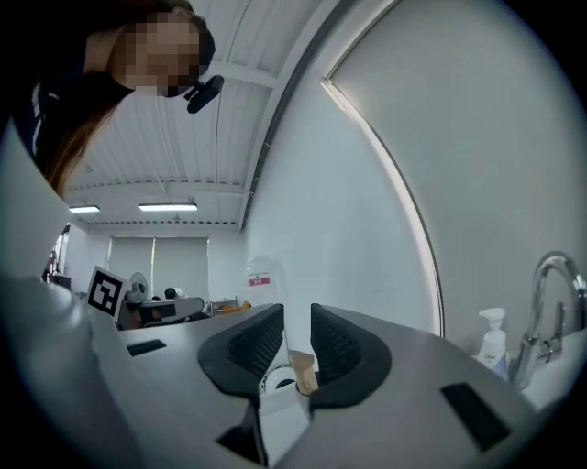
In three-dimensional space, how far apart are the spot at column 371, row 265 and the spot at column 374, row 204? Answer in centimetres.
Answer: 21.2 cm
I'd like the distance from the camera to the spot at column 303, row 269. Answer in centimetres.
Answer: 88.0 cm
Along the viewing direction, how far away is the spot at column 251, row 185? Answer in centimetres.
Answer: 258.4 cm
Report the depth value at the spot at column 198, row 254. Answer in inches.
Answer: 167.2 in
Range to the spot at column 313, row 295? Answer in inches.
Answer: 30.1 in
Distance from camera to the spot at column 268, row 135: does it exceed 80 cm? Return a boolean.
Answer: True
